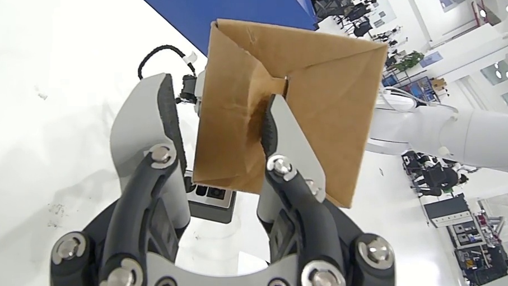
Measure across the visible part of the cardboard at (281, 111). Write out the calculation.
True span ≈ 8.1 cm
Edges: (202, 99), (369, 125)
Span in the image = sqrt((369 - 202)^2 + (125 - 99)^2) = 169 px
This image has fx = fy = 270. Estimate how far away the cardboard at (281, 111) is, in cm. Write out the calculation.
Distance from the camera = focal length * true span / span in the image = 270 * 8.1 / 169 = 12.9 cm
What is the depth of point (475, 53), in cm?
477.9
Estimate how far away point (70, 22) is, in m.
0.383
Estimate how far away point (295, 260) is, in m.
0.066
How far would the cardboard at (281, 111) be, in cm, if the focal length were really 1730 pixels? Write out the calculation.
Distance from the camera = focal length * true span / span in the image = 1730 * 8.1 / 169 = 82.9 cm
